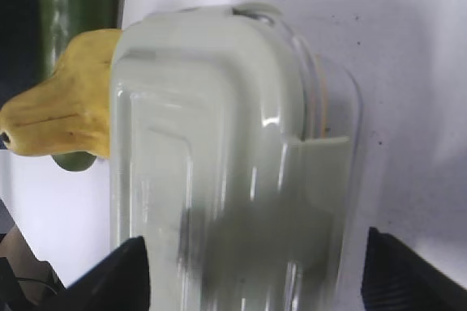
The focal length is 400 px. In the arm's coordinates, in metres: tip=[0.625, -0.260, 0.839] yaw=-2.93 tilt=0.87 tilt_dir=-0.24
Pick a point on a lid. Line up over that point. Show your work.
Lid: at (235, 202)
Where the gripper would land: (257, 262)
Gap right in the image ≈ 0.010 m (as if seen from straight overhead; perspective puts the point's pixel left of the landing spot)
Gap up in the image ≈ 0.021 m
Image right, in the arm's axes = (cos(yaw), sin(yaw)) = (cos(-2.93), sin(-2.93)) = (-0.978, -0.210)
Image up, in the arm's axes = (-sin(yaw), cos(yaw)) = (0.210, -0.978)
Move = gap right × image right + gap up × image up = 0.010 × (-0.978, -0.210) + 0.021 × (0.210, -0.978) = (-0.005, -0.023) m
Goal = tip + move = (0.625, -0.260) + (-0.005, -0.023) = (0.620, -0.283) m
Distance to move = √((-0.005)² + (-0.023)²) = 0.024 m
Already lined up (within 0.02 m)? 0.024 ≥ 0.02, so no
